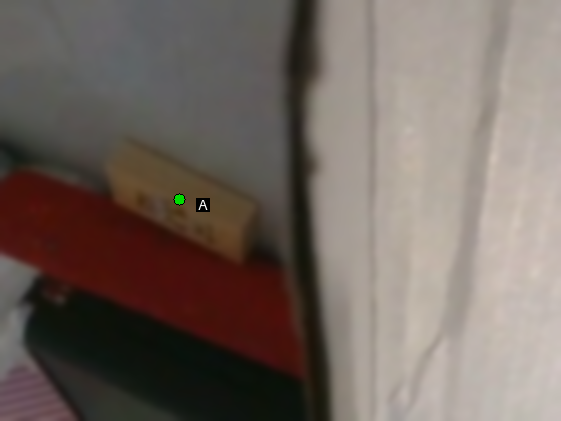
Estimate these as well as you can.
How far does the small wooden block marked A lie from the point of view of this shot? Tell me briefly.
It's roughly 14.3 in from the lens.
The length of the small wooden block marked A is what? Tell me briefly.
It's 2.6 in long.
